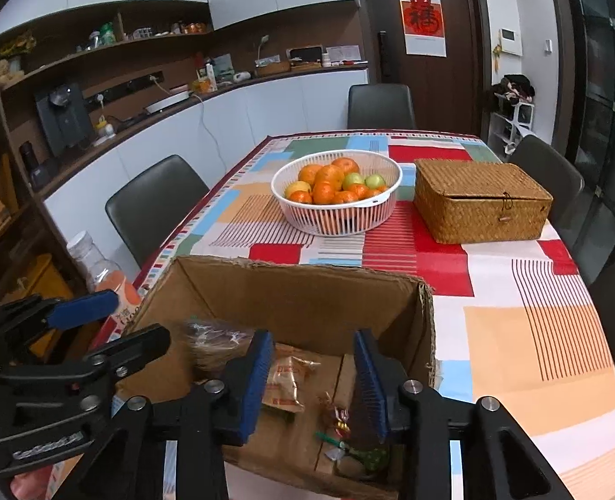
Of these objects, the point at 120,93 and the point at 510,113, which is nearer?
the point at 120,93

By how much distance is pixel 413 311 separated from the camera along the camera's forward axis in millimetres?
200

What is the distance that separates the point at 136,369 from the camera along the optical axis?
0.099 m

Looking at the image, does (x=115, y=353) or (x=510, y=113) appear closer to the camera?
(x=115, y=353)

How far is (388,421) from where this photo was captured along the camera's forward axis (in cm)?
6.4

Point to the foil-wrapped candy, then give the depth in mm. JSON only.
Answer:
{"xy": [338, 417], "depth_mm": 233}

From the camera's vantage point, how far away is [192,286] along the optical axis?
0.269 m

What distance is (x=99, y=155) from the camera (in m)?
0.753

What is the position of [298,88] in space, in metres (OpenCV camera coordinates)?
(-0.066, -1.120, 1.617)

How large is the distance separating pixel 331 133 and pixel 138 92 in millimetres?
1301

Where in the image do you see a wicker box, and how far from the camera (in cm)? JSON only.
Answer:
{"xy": [481, 198], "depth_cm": 35.4}

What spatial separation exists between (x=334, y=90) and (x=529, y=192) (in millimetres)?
1588

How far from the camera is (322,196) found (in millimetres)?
454

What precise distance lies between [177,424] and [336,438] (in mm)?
214

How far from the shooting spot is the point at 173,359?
234mm

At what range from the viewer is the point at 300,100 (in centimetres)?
167.6

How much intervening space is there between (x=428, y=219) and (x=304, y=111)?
5.242ft

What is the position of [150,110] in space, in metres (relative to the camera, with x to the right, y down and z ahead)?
(-0.809, -0.728, 1.077)

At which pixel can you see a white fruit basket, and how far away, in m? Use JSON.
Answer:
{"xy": [336, 192], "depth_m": 0.457}

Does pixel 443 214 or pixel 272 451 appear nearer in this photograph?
pixel 272 451
